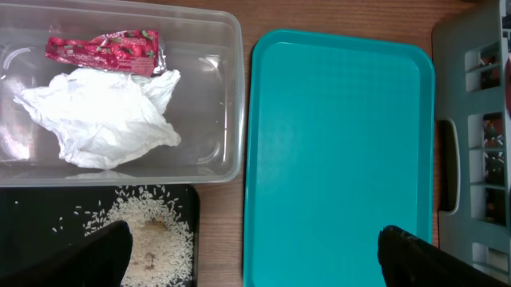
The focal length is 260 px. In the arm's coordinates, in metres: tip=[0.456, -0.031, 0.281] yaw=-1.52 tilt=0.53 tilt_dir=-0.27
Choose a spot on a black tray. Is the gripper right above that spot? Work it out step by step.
Black tray: pixel (30, 242)
Spot straight below the gripper: (221, 181)
Error right in the picture: about -0.241 m
Error up in the picture: about -0.086 m
Picture right, in the arm's axes = (cos(yaw), sin(yaw)) = (cos(-1.52), sin(-1.52)) = (0.051, -0.999)
Picture up, in the arm's axes = (-sin(yaw), cos(yaw)) = (0.999, 0.051)
Move = error right * picture right + error up * picture up = -0.241 * (0.051, -0.999) + (-0.086) * (0.999, 0.051) = (-0.098, 0.236) m
New position = tip + move = (0.456, -0.031) + (-0.098, 0.236) = (0.358, 0.205) m
Distance to move = sqrt((-0.098)^2 + 0.236^2) = 0.256 m
Lined up (within 0.02 m)? 0.256 >= 0.02, so no
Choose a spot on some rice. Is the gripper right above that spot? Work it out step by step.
Rice: pixel (162, 252)
Spot straight below the gripper: (221, 181)
Error right in the picture: about -0.075 m
Error up in the picture: about -0.105 m
Picture right, in the arm's axes = (cos(yaw), sin(yaw)) = (cos(-1.52), sin(-1.52)) = (0.051, -0.999)
Picture up, in the arm's axes = (-sin(yaw), cos(yaw)) = (0.999, 0.051)
Move = error right * picture right + error up * picture up = -0.075 * (0.051, -0.999) + (-0.105) * (0.999, 0.051) = (-0.109, 0.070) m
New position = tip + move = (0.456, -0.031) + (-0.109, 0.070) = (0.347, 0.039) m
Distance to move = sqrt((-0.109)^2 + 0.070^2) = 0.130 m
Lined up (within 0.02 m)? 0.130 >= 0.02, so no
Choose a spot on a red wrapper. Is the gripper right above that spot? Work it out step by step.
Red wrapper: pixel (123, 51)
Spot straight below the gripper: (221, 181)
Error right in the picture: about -0.122 m
Error up in the picture: about 0.158 m
Picture right, in the arm's axes = (cos(yaw), sin(yaw)) = (cos(-1.52), sin(-1.52)) = (0.051, -0.999)
Picture up, in the arm's axes = (-sin(yaw), cos(yaw)) = (0.999, 0.051)
Move = error right * picture right + error up * picture up = -0.122 * (0.051, -0.999) + 0.158 * (0.999, 0.051) = (0.152, 0.130) m
New position = tip + move = (0.456, -0.031) + (0.152, 0.130) = (0.608, 0.099) m
Distance to move = sqrt(0.152^2 + 0.130^2) = 0.200 m
Lined up (within 0.02 m)? 0.200 >= 0.02, so no
